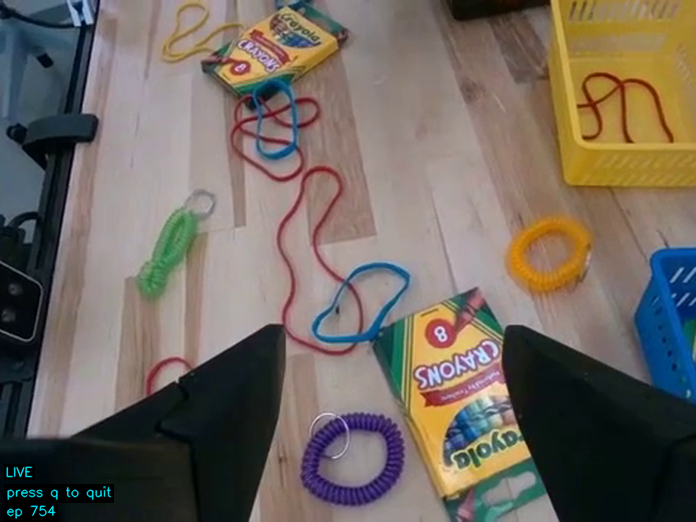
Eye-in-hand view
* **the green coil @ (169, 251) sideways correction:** 14 centimeters left
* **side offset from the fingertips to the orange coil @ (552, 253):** 12 centimeters right
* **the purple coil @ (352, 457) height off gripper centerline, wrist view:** 14 centimeters down
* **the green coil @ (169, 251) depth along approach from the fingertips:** 21 centimeters
